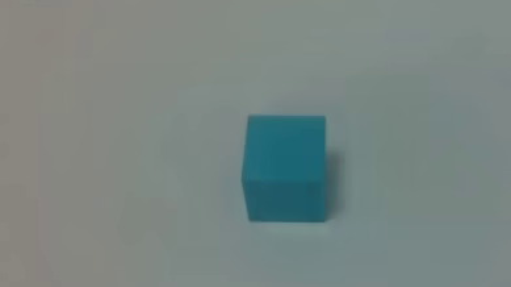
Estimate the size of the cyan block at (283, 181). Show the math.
Actual span ≈ 5.1 cm
Edge pixels: (283, 116), (283, 221)
Apparent span = 221 - 116 = 105 px
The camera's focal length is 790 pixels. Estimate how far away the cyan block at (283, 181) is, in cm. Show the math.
Depth = focal length × actual span / apparent span = 790 × 5.1 / 105 = 38.4 cm
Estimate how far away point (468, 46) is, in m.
0.468
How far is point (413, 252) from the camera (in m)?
0.376
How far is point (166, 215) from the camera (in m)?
0.394
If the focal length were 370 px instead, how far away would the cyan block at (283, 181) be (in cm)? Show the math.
Depth = focal length × actual span / apparent span = 370 × 5.1 / 105 = 18.0 cm
